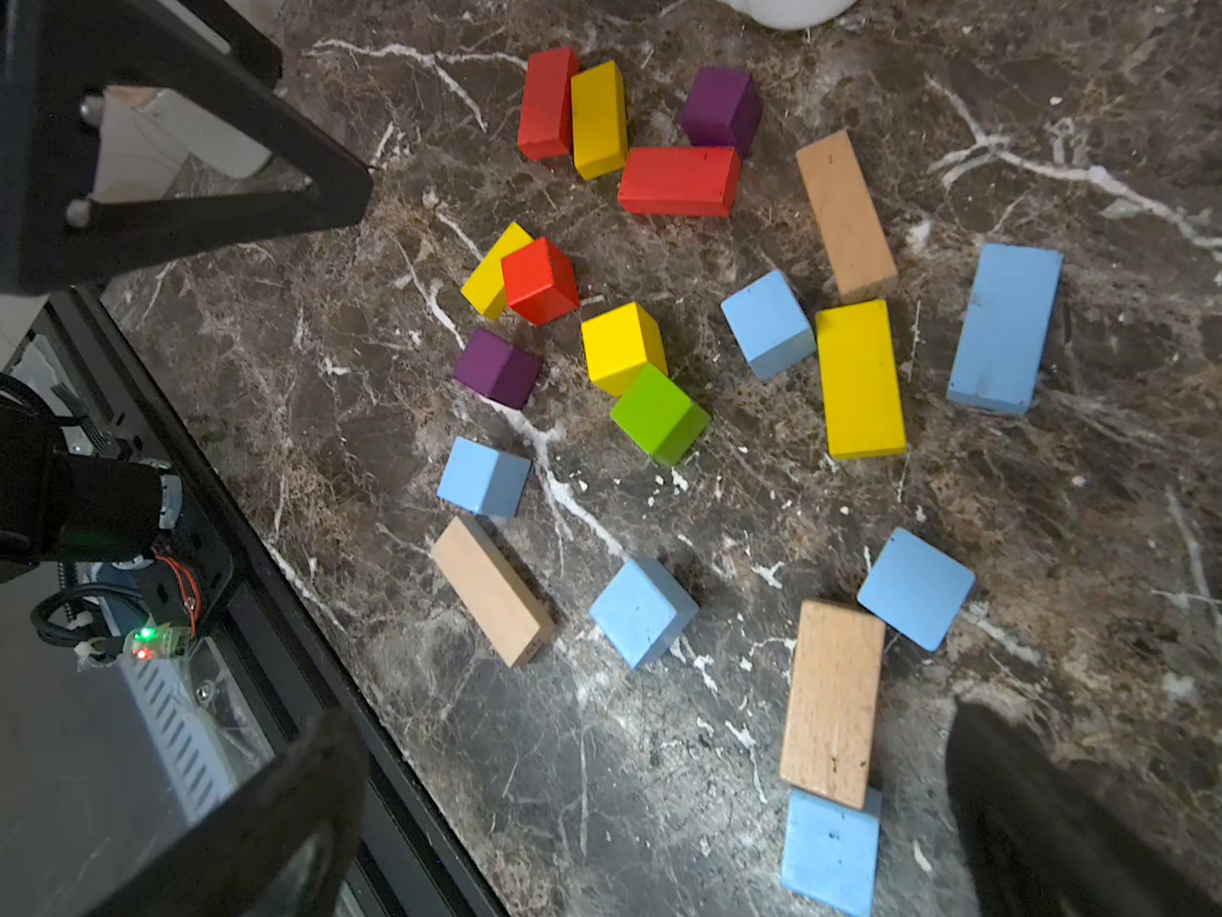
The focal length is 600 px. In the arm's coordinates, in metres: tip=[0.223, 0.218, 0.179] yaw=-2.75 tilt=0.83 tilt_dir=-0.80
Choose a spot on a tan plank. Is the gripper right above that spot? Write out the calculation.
Tan plank: at (836, 661)
Where the gripper would land: (797, 659)
Offset right in the image ~ 0.013 m
Offset up in the image ~ 0.000 m
Image right, in the arm's axes = (cos(yaw), sin(yaw)) = (cos(-2.75), sin(-2.75)) = (-0.924, -0.382)
Image up, in the arm's axes = (-sin(yaw), cos(yaw)) = (0.382, -0.924)
Move = offset right * image right + offset up * image up = 0.013 * (-0.924, -0.382) + 0.000 * (0.382, -0.924) = (-0.012, -0.005) m
Goal = tip + move = (0.223, 0.218) + (-0.012, -0.005) = (0.211, 0.213) m
Length of the move = sqrt((-0.012)**2 + (-0.005)**2) = 0.013 m
Lined up (within 0.02 m)? 0.013 < 0.02, so yes
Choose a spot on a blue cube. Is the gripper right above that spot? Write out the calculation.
Blue cube: at (641, 613)
Where the gripper would land: (797, 659)
Offset right in the image ~ -0.063 m
Offset up in the image ~ 0.014 m
Image right, in the arm's axes = (cos(yaw), sin(yaw)) = (cos(-2.75), sin(-2.75)) = (-0.924, -0.382)
Image up, in the arm's axes = (-sin(yaw), cos(yaw)) = (0.382, -0.924)
Move = offset right * image right + offset up * image up = -0.063 * (-0.924, -0.382) + 0.014 * (0.382, -0.924) = (0.064, 0.011) m
Goal = tip + move = (0.223, 0.218) + (0.064, 0.011) = (0.287, 0.229) m
Length of the move = sqrt(0.064**2 + 0.011**2) = 0.065 m
Lined up (within 0.02 m)? 0.065 >= 0.02, so no
